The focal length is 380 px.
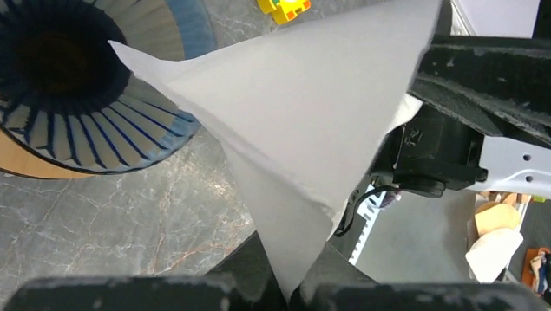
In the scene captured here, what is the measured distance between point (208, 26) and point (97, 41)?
6.7 centimetres

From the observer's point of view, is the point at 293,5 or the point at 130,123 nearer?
the point at 130,123

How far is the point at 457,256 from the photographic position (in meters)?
0.62

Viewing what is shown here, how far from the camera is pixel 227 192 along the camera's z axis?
354mm

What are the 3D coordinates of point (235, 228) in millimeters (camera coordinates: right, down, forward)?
(-38, 70, 361)

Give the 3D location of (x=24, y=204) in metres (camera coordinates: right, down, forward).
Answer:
(-0.170, 0.033, 0.260)

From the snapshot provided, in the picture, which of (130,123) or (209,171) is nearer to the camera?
(130,123)

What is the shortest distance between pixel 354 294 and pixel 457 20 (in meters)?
0.65

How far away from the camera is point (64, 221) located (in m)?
0.28

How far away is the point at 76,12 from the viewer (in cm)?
18.7

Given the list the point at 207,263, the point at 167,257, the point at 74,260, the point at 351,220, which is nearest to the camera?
the point at 74,260

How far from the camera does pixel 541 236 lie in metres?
3.00

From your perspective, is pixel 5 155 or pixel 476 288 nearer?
pixel 476 288

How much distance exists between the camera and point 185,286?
34 millimetres

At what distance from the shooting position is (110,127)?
0.581 feet

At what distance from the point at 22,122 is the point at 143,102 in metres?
0.06

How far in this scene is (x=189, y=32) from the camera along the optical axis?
179mm

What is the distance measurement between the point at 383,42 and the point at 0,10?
147 mm

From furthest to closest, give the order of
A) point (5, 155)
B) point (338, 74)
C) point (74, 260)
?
point (74, 260) → point (5, 155) → point (338, 74)

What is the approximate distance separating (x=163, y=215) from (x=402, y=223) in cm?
34.2

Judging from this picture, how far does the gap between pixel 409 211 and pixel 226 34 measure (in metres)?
0.36

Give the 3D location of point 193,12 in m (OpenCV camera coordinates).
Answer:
(-0.037, -0.066, 0.174)

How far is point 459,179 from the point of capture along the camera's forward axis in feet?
1.06
